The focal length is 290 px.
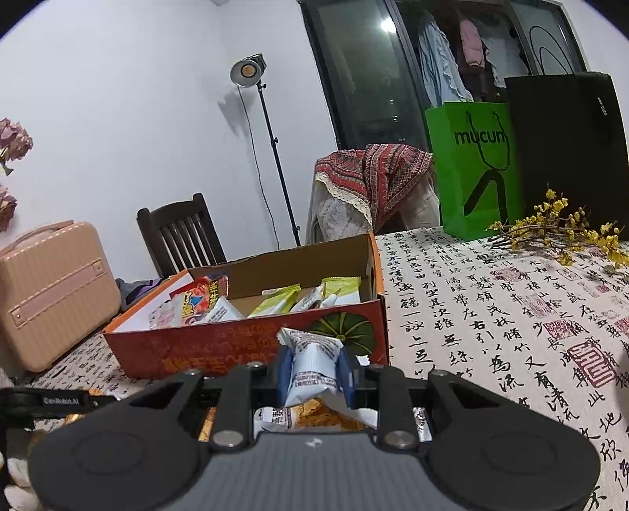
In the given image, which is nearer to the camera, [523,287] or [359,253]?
[523,287]

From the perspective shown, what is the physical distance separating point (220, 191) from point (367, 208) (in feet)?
2.73

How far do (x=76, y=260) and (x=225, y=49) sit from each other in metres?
1.96

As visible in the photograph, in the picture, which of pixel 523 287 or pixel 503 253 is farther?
pixel 503 253

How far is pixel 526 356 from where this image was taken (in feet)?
0.67

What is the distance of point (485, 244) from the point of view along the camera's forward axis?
47.2cm

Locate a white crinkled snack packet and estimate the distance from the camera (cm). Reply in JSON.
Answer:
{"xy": [313, 368], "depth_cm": 12.0}

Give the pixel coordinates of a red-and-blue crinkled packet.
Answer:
[199,301]

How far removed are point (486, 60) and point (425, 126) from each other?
1.37 m

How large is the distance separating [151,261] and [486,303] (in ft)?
3.29

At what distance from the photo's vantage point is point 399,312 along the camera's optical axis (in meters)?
0.34

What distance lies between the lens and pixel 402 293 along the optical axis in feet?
1.24

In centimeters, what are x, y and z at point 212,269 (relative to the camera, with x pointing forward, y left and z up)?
(48.5, 17.9, 2.6)

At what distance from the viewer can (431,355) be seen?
0.25 meters

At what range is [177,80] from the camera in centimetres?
107.7

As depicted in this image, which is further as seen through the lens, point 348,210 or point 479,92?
point 479,92

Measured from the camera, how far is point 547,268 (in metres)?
0.33

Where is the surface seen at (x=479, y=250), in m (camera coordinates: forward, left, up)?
(0.452, -0.286, 0.059)

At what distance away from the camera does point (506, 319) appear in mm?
261
